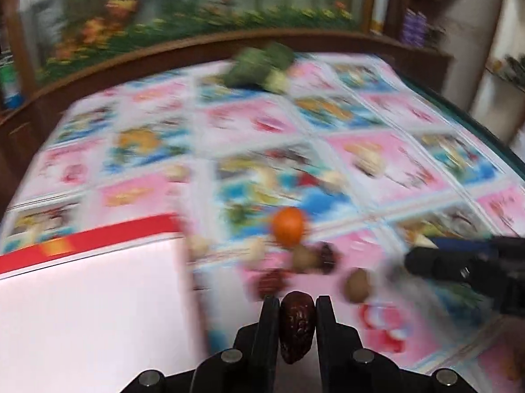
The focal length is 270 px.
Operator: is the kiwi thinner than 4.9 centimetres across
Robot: yes
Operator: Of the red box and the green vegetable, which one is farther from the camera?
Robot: the green vegetable
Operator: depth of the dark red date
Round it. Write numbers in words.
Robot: eleven centimetres
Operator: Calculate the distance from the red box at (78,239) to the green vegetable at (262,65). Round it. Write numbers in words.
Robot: thirty-nine centimetres
